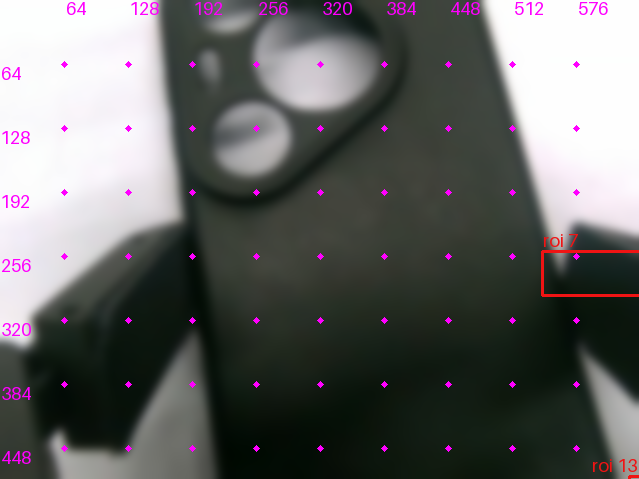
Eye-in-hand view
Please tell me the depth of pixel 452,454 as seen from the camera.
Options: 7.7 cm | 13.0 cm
7.7 cm
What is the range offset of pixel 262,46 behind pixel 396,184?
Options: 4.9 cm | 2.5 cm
2.5 cm
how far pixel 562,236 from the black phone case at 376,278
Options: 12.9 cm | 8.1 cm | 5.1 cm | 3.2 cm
5.1 cm
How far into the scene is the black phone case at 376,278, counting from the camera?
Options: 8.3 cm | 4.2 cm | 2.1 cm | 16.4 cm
8.3 cm
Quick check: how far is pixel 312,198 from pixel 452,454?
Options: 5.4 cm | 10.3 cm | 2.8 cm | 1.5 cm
5.4 cm
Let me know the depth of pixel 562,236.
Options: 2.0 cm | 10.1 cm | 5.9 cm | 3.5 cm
10.1 cm
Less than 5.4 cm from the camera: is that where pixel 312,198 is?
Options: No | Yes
No
